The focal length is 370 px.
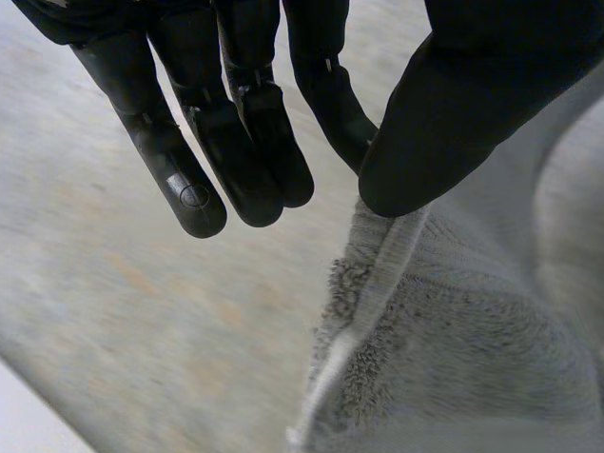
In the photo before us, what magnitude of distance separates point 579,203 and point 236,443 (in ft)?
1.91

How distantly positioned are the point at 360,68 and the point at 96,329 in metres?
0.58

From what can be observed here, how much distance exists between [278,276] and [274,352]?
0.353 feet

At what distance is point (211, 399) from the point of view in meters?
0.52

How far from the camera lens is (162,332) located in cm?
55.1

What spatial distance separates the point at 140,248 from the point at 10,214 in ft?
0.79

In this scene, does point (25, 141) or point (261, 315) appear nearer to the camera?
point (261, 315)

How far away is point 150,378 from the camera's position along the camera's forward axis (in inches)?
21.28

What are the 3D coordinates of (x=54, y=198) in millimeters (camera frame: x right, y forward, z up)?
(-410, 615, 46)

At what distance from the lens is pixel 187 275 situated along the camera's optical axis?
56.3cm

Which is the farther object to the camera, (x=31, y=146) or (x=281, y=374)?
(x=31, y=146)

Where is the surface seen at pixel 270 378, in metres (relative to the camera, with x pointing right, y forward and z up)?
(-0.044, 0.520, -0.213)

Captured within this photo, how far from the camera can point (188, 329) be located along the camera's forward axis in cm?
54.7

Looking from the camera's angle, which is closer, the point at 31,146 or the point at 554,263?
the point at 554,263

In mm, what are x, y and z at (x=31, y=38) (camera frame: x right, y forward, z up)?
(-497, 686, 346)

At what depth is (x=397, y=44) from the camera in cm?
59.7

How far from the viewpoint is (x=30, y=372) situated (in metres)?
0.56

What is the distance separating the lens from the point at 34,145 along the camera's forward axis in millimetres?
639

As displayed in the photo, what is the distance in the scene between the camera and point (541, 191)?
524 millimetres

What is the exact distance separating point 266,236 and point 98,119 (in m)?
0.36

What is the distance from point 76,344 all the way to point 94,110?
0.39m
